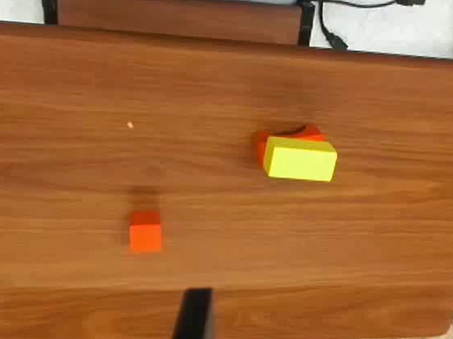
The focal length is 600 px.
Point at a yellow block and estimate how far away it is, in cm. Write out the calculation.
Location: (299, 158)
Edges: (264, 156), (335, 163)
Span in pixels = sqrt((335 - 264)^2 + (163 - 156)^2) = 71 px
Physical span ≈ 6.6 cm
Depth = focal length * physical span / span in pixels = 600 * 6.6 / 71 = 55.8 cm
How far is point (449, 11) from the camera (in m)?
1.28
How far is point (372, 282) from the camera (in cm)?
70.1
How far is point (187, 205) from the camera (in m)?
0.60
